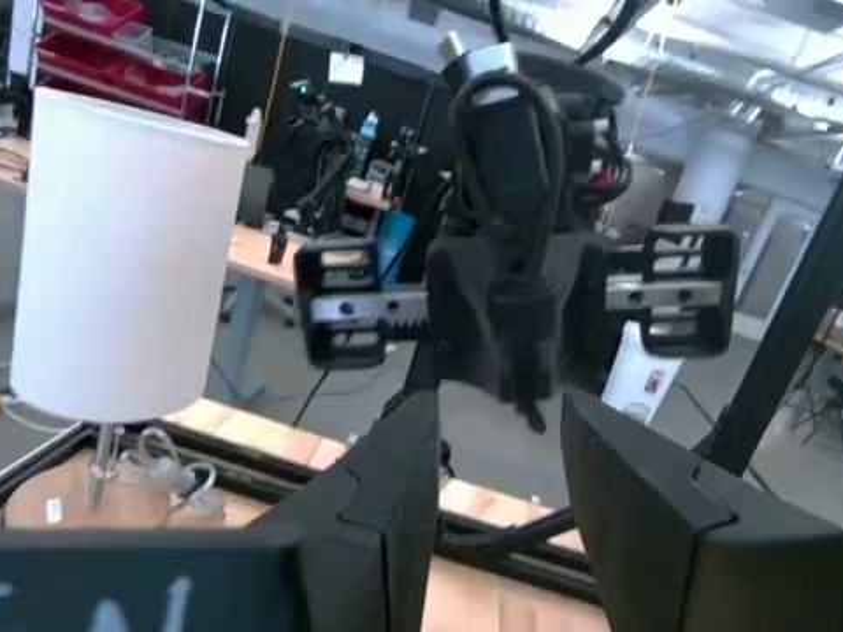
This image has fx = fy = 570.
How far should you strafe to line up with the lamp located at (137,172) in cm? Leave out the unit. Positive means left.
+24.2
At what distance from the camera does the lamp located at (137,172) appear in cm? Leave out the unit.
41.3
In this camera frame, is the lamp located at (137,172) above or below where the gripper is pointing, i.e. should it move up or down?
up
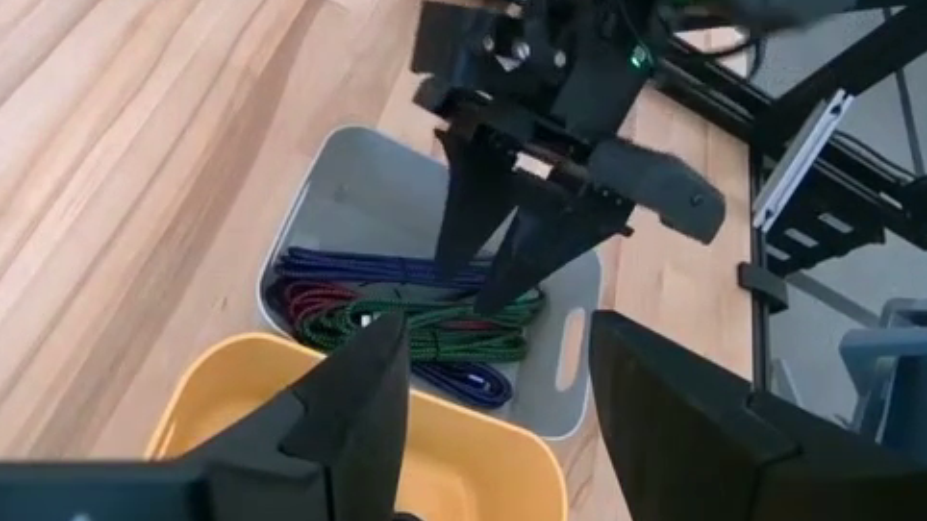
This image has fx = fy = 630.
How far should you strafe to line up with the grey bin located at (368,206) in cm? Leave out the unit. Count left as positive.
+6.6
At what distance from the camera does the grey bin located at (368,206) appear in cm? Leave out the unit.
42.9
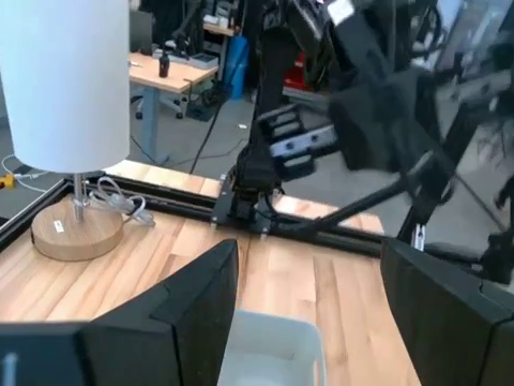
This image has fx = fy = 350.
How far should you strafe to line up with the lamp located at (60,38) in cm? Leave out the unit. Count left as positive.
+27.2
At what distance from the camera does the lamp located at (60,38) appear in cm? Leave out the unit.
40.4
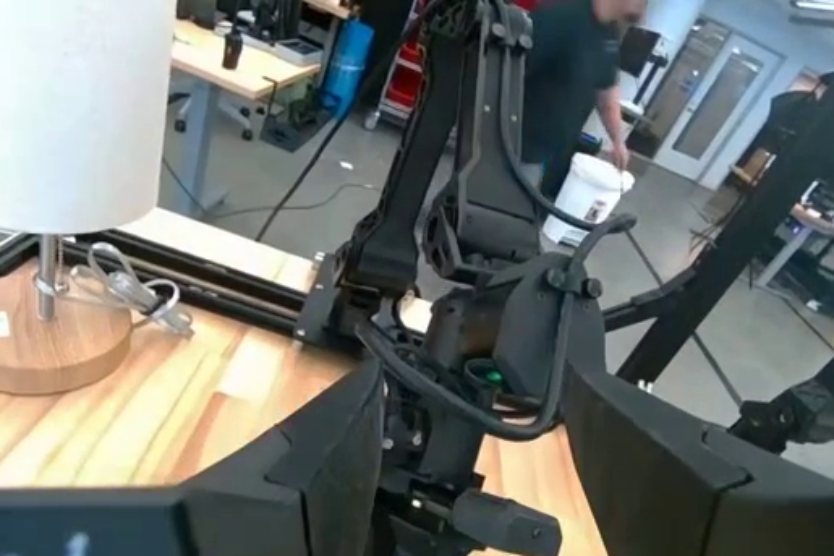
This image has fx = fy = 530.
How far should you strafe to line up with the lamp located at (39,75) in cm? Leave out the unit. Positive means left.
+25.3
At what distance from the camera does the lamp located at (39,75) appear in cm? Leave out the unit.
32.1
